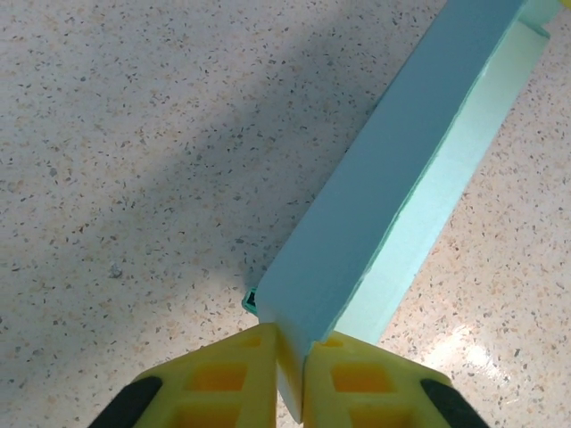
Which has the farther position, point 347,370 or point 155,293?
point 155,293

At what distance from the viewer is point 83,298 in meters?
0.193

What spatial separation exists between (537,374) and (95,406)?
0.844 feet

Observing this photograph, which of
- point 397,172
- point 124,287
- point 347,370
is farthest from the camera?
point 124,287

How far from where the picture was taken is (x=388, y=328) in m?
0.207

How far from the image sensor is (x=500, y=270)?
0.222 metres

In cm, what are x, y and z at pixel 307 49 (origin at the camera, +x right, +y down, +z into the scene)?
(1.5, -11.4, 24.0)

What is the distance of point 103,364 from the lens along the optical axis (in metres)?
0.187

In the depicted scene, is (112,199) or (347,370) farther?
(112,199)

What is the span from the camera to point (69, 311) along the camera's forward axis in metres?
0.191

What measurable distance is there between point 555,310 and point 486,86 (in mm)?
175

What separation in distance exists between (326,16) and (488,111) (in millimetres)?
166

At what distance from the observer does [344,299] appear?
80 mm

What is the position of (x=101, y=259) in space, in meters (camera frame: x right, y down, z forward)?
(-0.106, 0.027, 0.198)

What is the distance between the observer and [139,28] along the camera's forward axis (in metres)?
0.230

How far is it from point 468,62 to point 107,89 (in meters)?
0.208

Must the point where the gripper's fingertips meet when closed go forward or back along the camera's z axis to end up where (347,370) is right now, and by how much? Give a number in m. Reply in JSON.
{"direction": "back", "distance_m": 0.023}

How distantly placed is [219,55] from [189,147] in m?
0.068

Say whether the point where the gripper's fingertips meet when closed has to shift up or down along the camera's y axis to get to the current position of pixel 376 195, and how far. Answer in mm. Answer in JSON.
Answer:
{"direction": "up", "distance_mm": 39}

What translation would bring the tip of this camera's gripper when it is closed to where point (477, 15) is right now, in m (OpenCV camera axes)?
(0.058, -0.096, 0.013)

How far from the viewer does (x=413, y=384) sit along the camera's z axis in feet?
0.199

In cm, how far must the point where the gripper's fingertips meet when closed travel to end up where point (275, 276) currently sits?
1.8

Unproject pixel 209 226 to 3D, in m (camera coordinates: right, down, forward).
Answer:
(-0.046, 0.008, 0.209)

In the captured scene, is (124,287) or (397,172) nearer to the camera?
(397,172)

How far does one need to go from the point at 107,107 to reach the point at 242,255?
0.126m

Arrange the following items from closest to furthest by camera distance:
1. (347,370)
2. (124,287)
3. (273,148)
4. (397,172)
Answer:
(347,370)
(397,172)
(124,287)
(273,148)

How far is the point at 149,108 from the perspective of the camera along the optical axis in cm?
21.9
